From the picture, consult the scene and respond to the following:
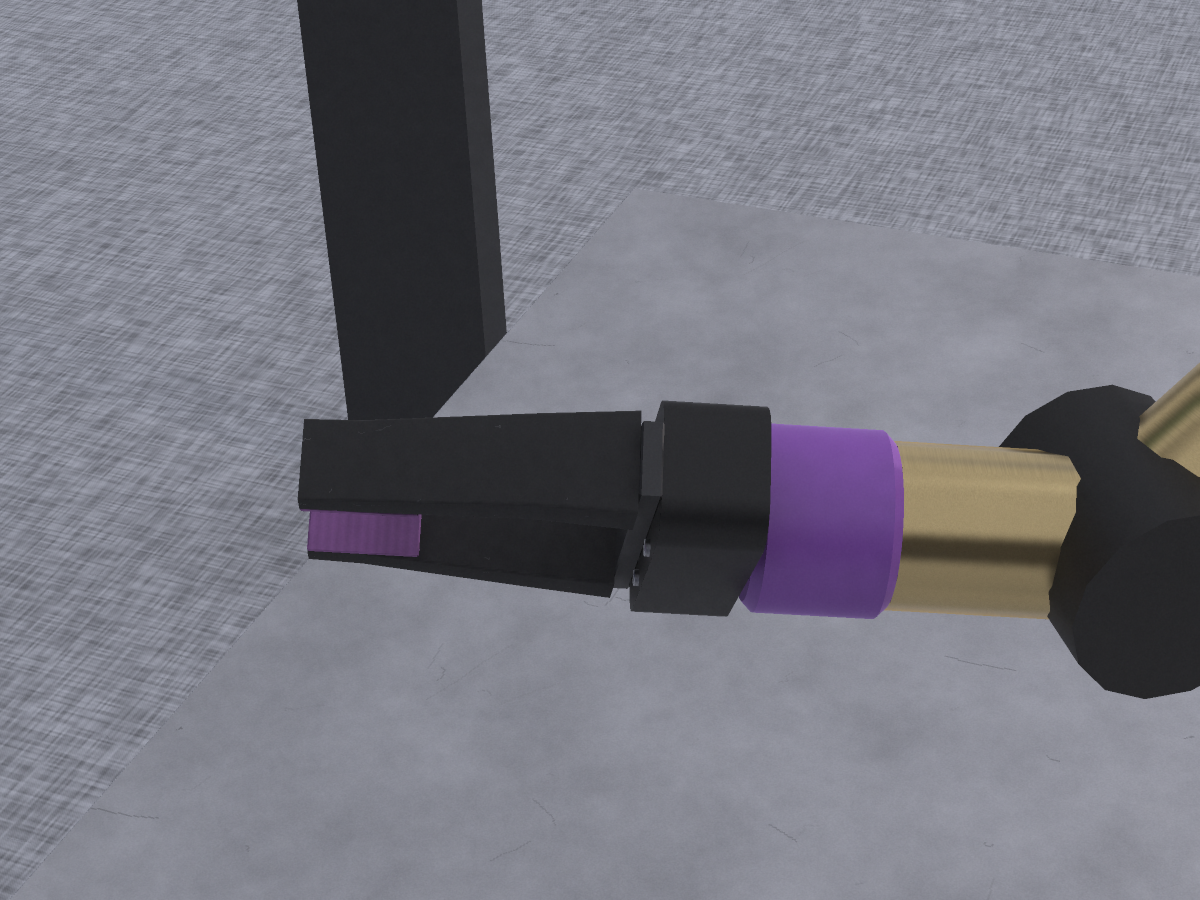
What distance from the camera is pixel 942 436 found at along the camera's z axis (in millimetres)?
1110

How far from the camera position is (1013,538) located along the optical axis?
25.11 inches

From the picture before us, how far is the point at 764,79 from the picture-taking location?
3017mm

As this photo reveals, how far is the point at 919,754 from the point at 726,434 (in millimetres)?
345

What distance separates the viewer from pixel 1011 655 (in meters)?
0.969

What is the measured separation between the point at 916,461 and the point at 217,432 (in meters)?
1.779

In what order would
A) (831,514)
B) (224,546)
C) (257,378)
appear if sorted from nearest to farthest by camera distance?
(831,514)
(224,546)
(257,378)

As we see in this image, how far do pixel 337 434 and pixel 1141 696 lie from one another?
0.237 m

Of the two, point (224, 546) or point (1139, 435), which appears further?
point (224, 546)

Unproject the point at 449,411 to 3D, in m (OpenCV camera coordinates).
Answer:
(-0.075, -0.019, 1.148)

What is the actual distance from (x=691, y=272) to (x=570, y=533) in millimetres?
587

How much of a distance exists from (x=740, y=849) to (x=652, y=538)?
0.285 meters

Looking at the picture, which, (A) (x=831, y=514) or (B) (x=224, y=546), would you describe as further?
(B) (x=224, y=546)

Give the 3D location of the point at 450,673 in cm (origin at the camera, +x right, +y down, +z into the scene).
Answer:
(-6.3, 9.4, 97.5)

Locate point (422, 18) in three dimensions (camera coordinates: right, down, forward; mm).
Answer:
(-150, -365, 1957)

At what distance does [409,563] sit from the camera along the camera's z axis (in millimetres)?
675

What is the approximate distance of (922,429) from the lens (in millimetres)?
1116

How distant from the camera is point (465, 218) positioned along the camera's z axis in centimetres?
205.1

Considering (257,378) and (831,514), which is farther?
(257,378)

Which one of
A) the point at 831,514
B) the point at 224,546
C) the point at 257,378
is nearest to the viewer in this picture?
the point at 831,514

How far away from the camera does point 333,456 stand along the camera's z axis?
2.031 ft

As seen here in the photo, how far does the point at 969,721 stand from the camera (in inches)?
36.82

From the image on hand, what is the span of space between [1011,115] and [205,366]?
1082mm
